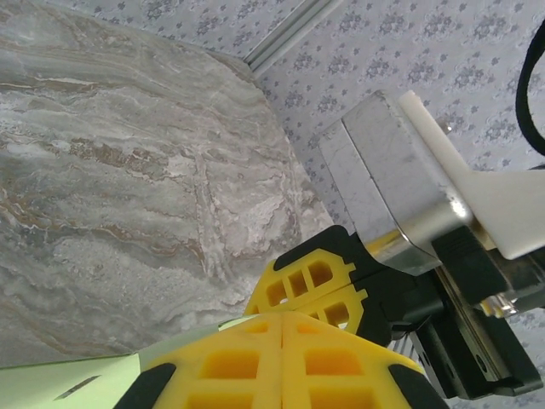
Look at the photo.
Question: Relative to the camera, is the point at (x=440, y=368) farther off than the point at (x=484, y=24)? True or false?
Answer: false

Question: delta depth the point at (x=282, y=162) vs the point at (x=106, y=171)? Measure in metres.
Answer: 0.318 m

Question: Is the point at (x=270, y=192) nearer the camera than the point at (x=170, y=227) is? True or false?
Answer: false

Question: Please tell me the depth of the point at (x=123, y=280) as seen from the camera. Measure in metres.
Answer: 0.327 m

